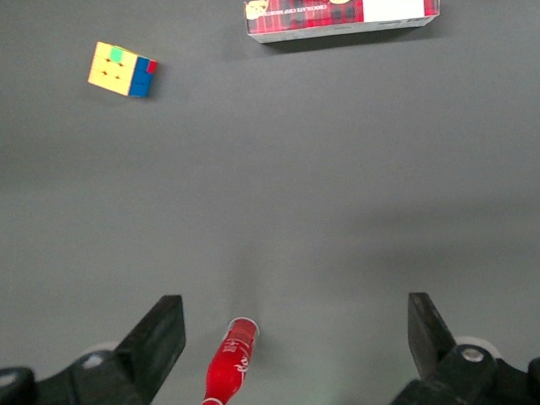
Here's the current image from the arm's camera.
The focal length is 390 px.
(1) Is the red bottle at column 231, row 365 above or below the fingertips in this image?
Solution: Below
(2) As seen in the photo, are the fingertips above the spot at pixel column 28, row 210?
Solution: No
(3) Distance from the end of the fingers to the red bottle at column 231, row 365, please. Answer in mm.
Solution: 391mm
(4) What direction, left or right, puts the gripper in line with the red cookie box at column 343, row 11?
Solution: Right
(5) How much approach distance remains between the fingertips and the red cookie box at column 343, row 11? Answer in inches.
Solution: 13.1in
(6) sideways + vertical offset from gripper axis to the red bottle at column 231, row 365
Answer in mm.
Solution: Left 100mm and down 245mm
